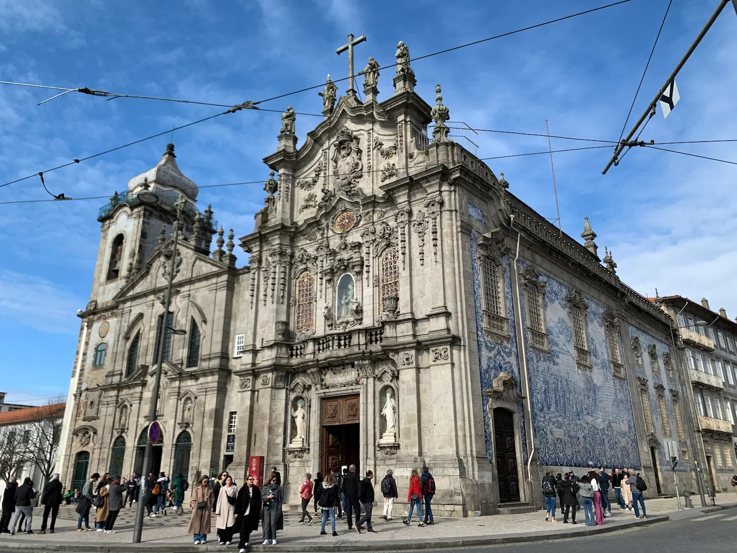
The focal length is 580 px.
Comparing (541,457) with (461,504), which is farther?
(541,457)

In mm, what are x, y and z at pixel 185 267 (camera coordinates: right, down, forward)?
(-10480, -513, 33094)

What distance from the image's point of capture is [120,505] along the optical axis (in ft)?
56.7

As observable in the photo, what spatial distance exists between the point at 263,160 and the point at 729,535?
24.5 m

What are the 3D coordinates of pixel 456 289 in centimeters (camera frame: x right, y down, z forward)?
(320, 46, 2109)

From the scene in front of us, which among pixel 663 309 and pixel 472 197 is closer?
pixel 472 197

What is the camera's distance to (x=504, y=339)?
74.1ft

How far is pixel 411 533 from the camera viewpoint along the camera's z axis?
47.9 feet

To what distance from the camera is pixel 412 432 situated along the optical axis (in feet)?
65.9

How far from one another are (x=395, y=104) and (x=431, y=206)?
5.61 m

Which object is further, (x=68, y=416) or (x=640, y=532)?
(x=68, y=416)

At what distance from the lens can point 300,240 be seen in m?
27.7

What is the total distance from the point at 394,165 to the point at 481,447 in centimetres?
1214

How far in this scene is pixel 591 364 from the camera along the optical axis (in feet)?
96.5

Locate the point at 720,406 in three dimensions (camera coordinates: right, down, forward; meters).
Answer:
(27.73, 10.26, 45.53)

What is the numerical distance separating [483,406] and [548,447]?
191 inches

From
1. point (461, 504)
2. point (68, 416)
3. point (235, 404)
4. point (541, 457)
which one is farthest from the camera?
point (68, 416)

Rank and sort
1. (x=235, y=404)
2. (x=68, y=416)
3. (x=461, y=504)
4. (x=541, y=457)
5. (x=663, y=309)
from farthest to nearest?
(x=663, y=309) > (x=68, y=416) > (x=235, y=404) > (x=541, y=457) > (x=461, y=504)

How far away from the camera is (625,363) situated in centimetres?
3338

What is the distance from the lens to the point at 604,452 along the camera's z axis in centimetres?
2762

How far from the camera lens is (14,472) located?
50.8m

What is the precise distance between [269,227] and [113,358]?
568 inches

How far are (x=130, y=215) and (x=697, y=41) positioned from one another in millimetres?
36831
